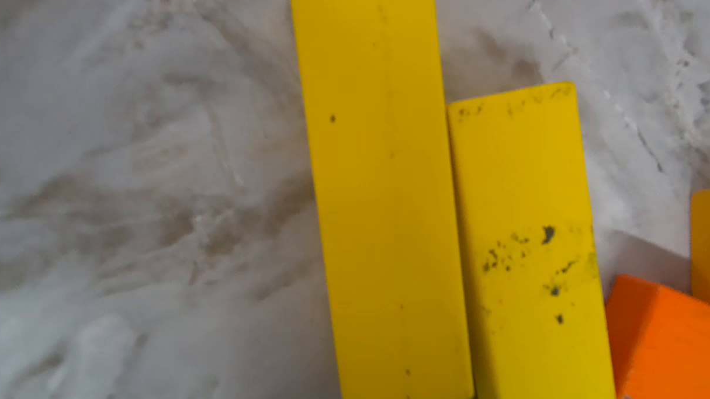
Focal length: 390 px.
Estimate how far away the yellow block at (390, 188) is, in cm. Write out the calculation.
Actual size ≈ 3.0 cm
Opposite edges: (317, 196), (452, 182)
Size in pixels = √((452 − 317)² + (196 − 182)²) = 136 px
Distance = focal length × actual size / size in pixels = 390 × 3.0 / 136 = 8.6 cm
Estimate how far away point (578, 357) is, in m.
0.09
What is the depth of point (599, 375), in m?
0.09
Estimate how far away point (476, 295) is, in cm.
9.0
